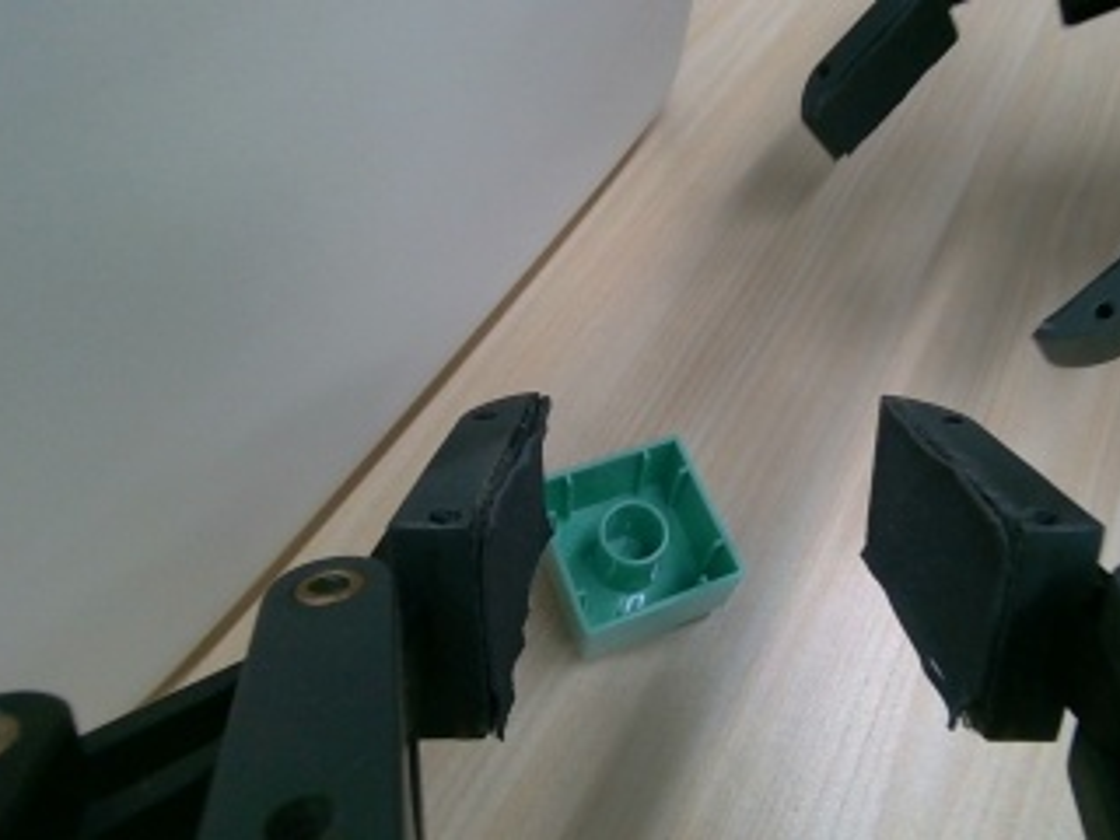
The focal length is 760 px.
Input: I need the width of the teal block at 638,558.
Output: 0.033 m
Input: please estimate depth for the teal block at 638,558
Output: 0.151 m
